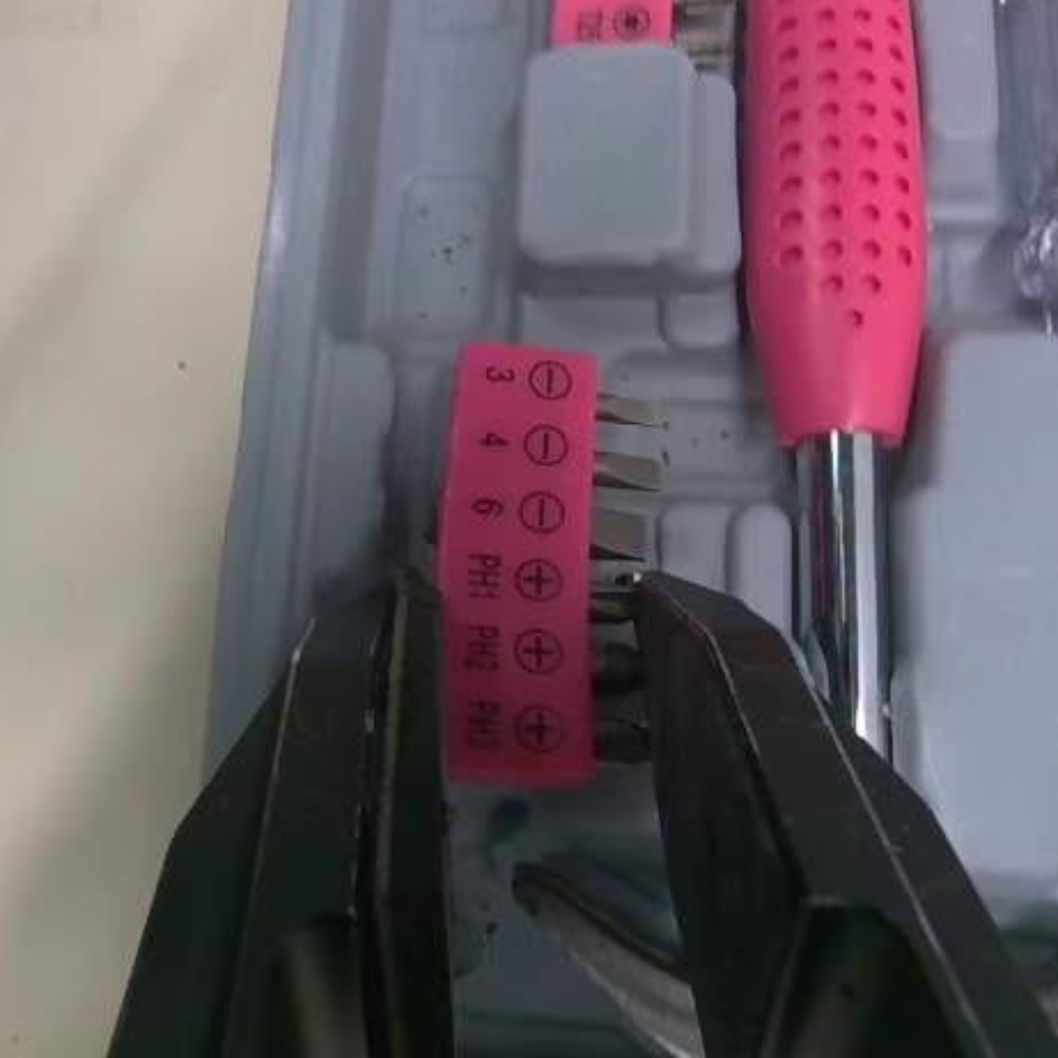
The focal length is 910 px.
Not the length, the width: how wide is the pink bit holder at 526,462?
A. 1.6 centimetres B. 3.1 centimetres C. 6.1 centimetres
A
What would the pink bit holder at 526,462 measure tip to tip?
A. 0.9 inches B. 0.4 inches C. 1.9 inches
C
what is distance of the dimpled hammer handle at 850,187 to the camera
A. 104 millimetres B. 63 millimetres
A
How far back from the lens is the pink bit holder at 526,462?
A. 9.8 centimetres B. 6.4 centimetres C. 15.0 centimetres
A
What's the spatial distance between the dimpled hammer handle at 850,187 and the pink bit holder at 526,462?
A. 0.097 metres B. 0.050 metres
B
